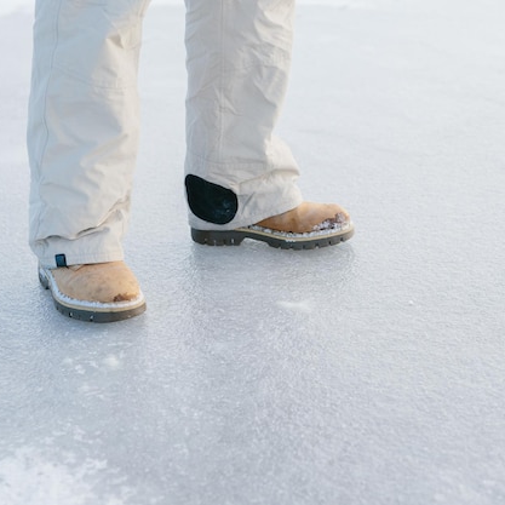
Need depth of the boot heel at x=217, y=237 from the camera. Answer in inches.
112.2
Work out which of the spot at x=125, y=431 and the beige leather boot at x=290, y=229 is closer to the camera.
spot at x=125, y=431
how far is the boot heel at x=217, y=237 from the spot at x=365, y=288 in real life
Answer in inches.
13.1
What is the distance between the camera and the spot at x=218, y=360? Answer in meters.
2.421
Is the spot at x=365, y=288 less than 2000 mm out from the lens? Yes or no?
No.
